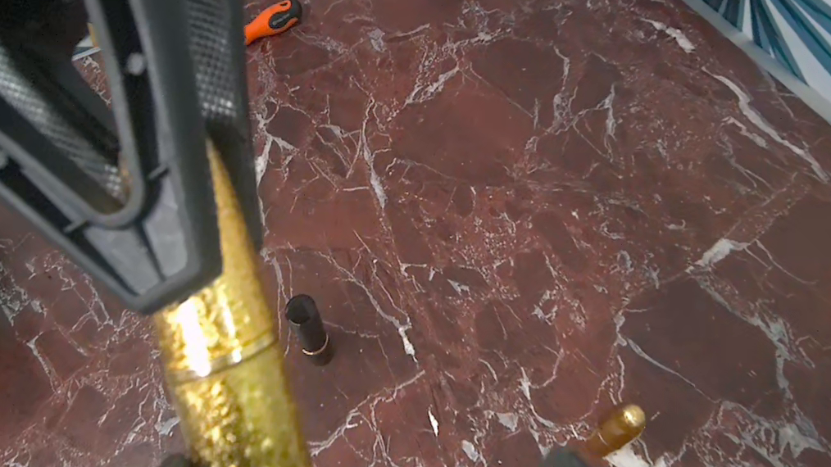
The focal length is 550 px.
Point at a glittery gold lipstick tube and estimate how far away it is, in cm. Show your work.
Position in the image: (219, 328)
Edge pixels: (168, 383), (281, 356)
Size in pixels = √((281 - 168)² + (383 - 356)²) = 116 px
Real size ≈ 1.8 cm
Depth = focal length × real size / size in pixels = 550 × 1.8 / 116 = 8.5 cm
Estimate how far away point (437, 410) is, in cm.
37.7
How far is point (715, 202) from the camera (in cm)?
44.0
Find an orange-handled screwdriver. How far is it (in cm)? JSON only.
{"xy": [284, 14], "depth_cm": 57.6}
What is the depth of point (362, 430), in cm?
37.5
